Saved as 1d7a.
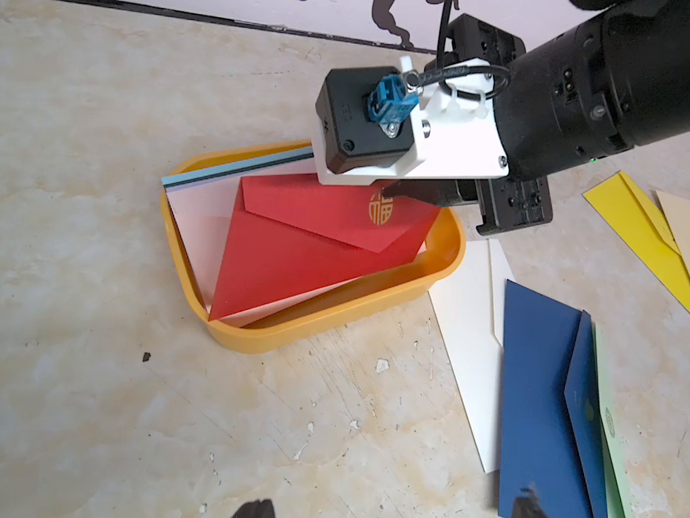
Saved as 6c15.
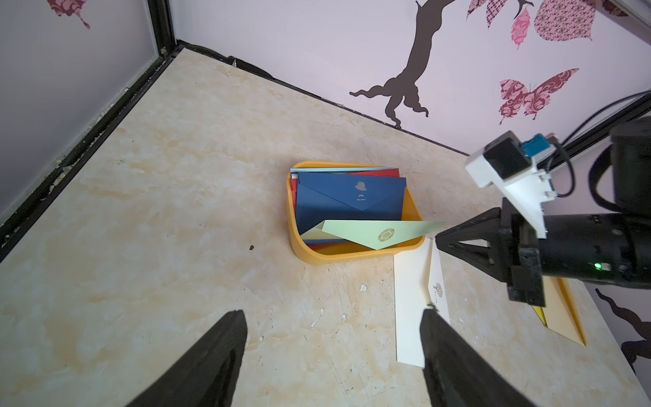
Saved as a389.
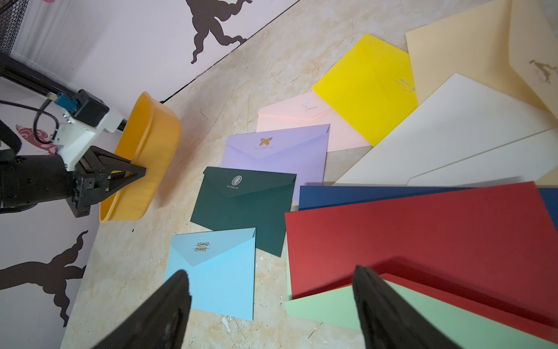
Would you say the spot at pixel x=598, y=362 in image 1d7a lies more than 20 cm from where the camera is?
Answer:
Yes.
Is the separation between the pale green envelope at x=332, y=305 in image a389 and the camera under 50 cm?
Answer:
Yes.
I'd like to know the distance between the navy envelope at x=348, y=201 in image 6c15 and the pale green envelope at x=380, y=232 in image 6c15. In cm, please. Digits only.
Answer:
8.0
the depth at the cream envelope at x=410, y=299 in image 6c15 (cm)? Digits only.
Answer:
39.7
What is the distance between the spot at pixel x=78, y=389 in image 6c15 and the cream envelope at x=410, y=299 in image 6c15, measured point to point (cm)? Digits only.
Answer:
42.5
